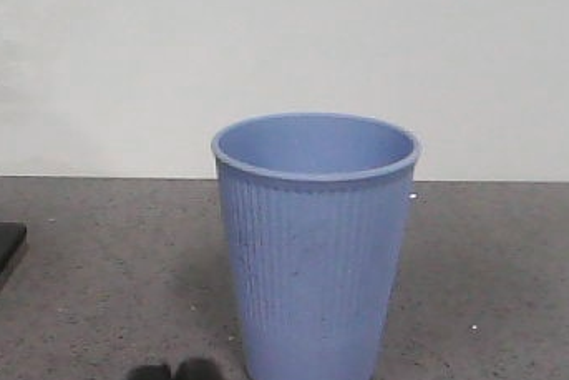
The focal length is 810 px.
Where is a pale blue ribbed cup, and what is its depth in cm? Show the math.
Pixel: (314, 185)
Opposite edges: (229, 258), (397, 258)
Apparent size = 397 − 229 = 168 px
True size ≈ 6.5 cm
Distance = focal length × true size ÷ apparent size = 810 × 6.5 ÷ 168 = 31.3 cm
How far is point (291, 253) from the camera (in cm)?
30.4
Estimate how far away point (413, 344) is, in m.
0.38
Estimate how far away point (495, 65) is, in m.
0.54
